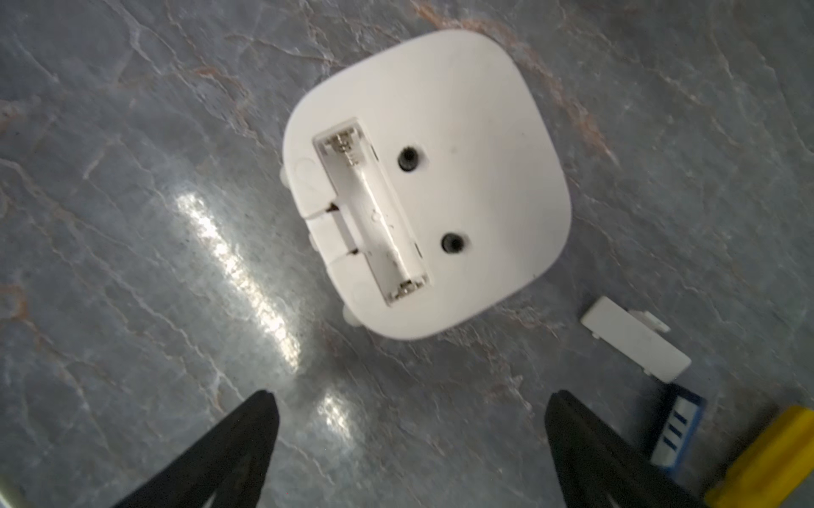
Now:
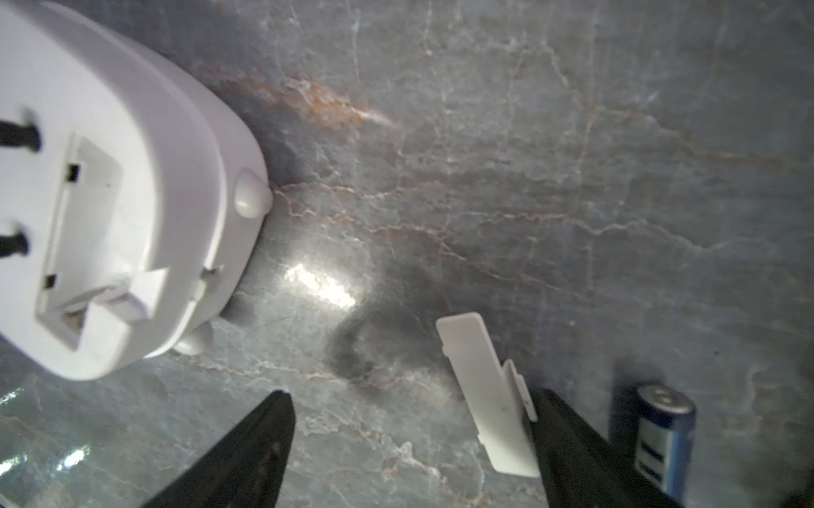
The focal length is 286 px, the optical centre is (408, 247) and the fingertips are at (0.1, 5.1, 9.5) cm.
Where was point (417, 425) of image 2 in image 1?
[535, 364]
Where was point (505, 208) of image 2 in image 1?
[652, 249]
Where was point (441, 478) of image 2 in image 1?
[531, 413]
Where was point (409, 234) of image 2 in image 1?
[597, 232]
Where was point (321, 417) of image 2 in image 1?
[462, 330]
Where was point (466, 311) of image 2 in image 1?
[605, 297]
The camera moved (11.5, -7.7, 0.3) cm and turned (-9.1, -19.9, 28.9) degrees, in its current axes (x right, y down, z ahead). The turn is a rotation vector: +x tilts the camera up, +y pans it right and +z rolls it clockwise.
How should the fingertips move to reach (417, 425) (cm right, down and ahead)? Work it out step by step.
In image 1: (535, 364)
Lens distortion: small
With the camera's turn undone = (535, 364) rotated by (9.1, 19.9, -28.9) degrees = (715, 219)
Disparity in x = 715 - 417 = 298 px
Pixels from centre = 715 - 408 = 307 px
Depth = (focal length * move right - pixels from centre * move ahead) / disparity = (286 * 11.5 - 307 * 0.3) / 298 = (3289 - 92.1) / 298 = 3196.9 / 298 = 10.7 cm
Right of the camera ~ 0.3 cm
Down from the camera ~ 6.2 cm
From the fingertips = (right, down, depth) - fingertips = (0.3, 6.2, 10.7) - (0.1, 5.1, 9.5) = (0.2, 1.1, 1.2) cm
Between the fingers? maybe
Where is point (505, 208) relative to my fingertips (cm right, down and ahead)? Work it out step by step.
In image 1: (652, 249)
Lens distortion: small
With the camera's turn undone = (652, 249) rotated by (9.1, 19.9, -28.9) degrees = (864, -33)
Disparity in x = 864 - 505 = 359 px
Pixels from centre = 864 - 408 = 456 px
Depth = (focal length * move right - pixels from centre * move ahead) / disparity = (286 * 11.5 - 456 * 0.3) / 359 = (3289 - 136.8) / 359 = 3152.2 / 359 = 8.8 cm
Right of the camera = (x - centre x) * depth / focal length = (505 - 408) * 8.8 / 286 = 3.0 cm
Down from the camera = (y - centre y) * depth / focal length = (208 - 247) * 8.8 / 286 = -1.2 cm
From the fingertips = (right, down, depth) - fingertips = (3.0, -1.2, 8.8) - (0.1, 5.1, 9.5) = (2.9, -6.3, -0.7) cm
Between the fingers? no
